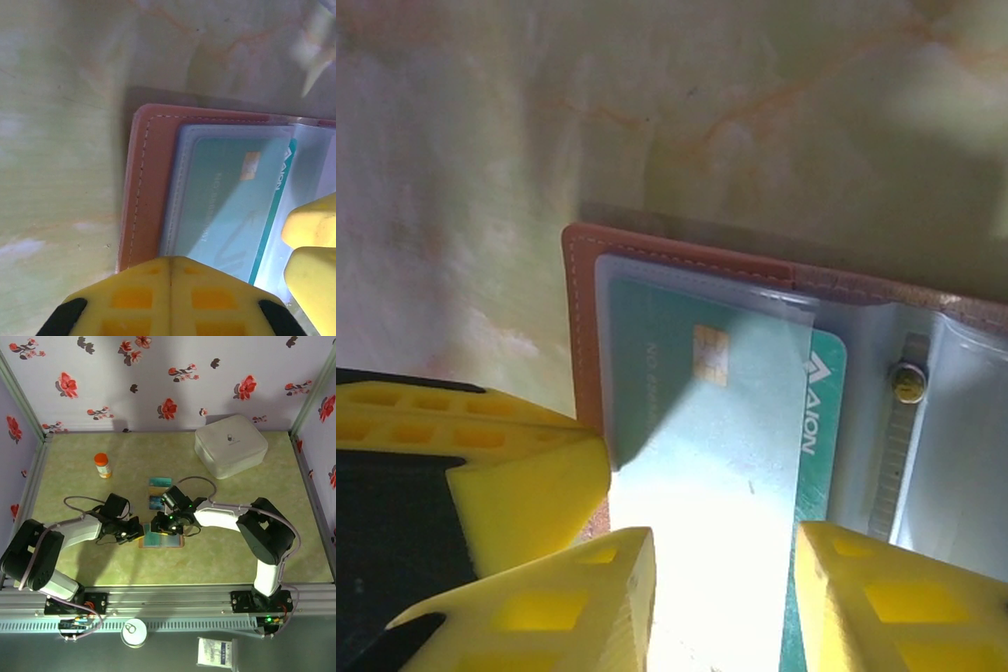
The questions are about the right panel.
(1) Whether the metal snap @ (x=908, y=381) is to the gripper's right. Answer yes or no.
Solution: yes
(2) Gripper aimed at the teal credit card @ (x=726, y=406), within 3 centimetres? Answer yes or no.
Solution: yes
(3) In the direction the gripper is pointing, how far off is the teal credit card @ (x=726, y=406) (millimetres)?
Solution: 20 millimetres
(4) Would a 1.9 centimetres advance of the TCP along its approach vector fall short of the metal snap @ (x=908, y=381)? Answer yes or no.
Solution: no
